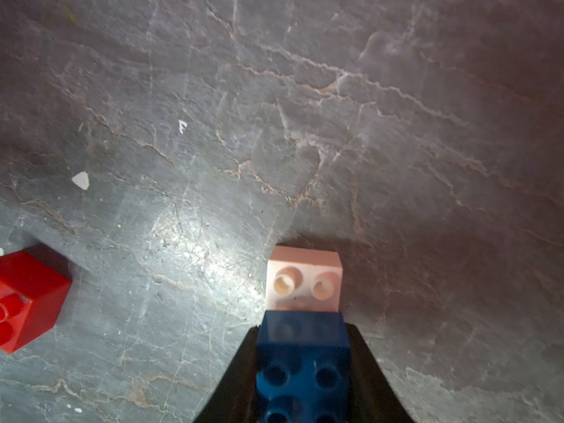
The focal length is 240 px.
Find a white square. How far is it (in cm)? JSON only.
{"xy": [304, 278], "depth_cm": 9.8}
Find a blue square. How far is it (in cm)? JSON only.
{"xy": [302, 366], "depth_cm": 8.0}
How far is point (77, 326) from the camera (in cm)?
13.3
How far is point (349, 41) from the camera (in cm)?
10.4
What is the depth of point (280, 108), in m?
0.11
